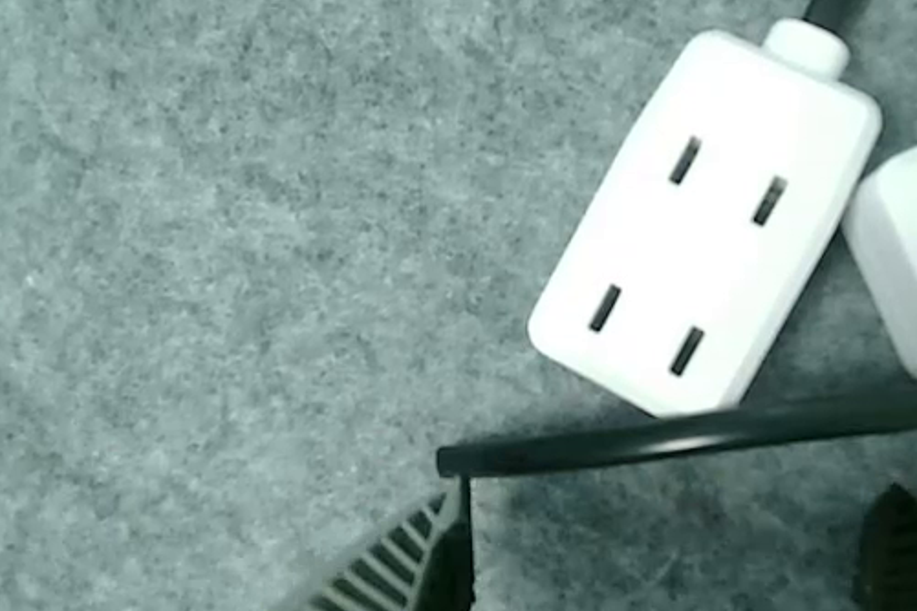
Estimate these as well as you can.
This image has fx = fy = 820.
one of the sockets span across	3 centimeters
max dimension of one of the sockets	6 centimeters
